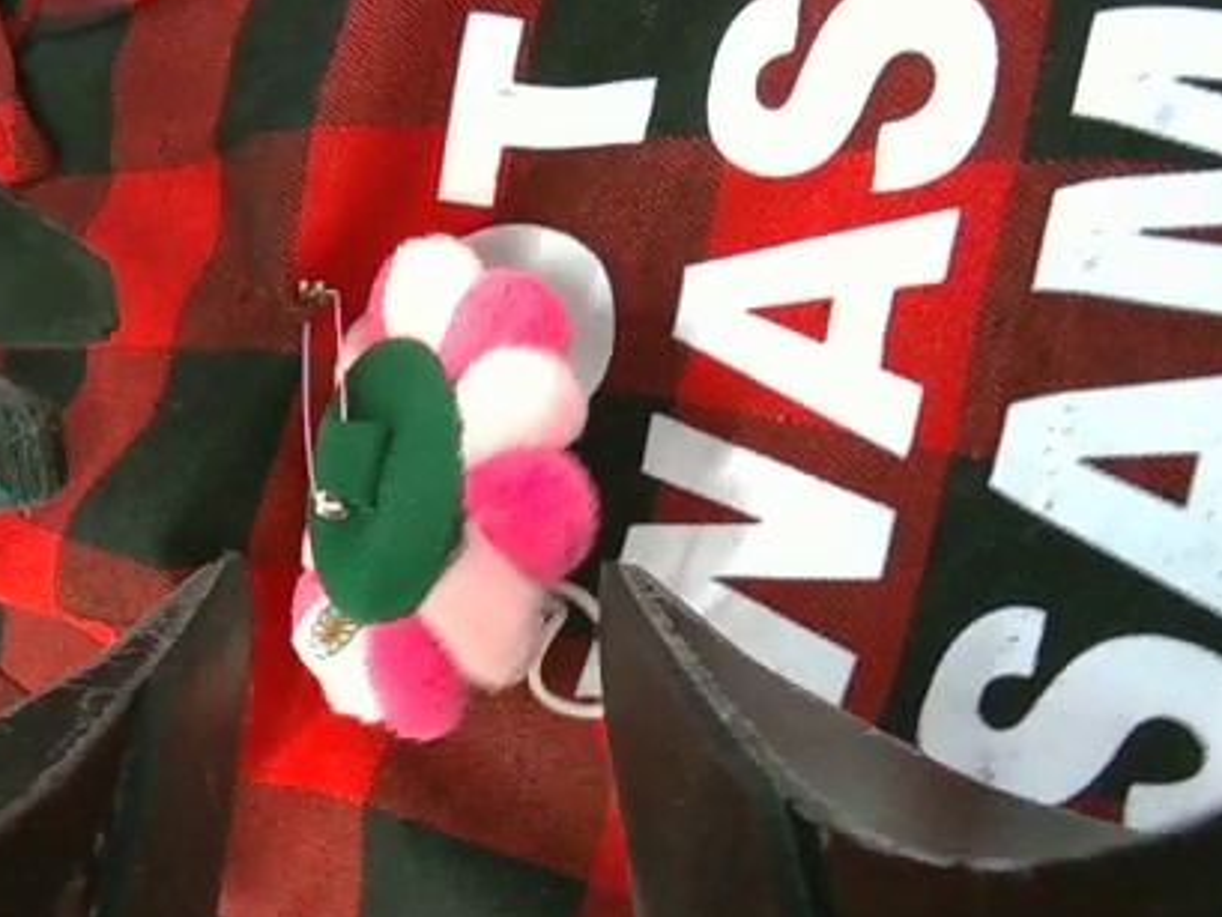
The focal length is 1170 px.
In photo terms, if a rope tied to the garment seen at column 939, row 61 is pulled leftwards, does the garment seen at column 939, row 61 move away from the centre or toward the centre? toward the centre
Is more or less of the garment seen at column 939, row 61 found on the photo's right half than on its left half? more
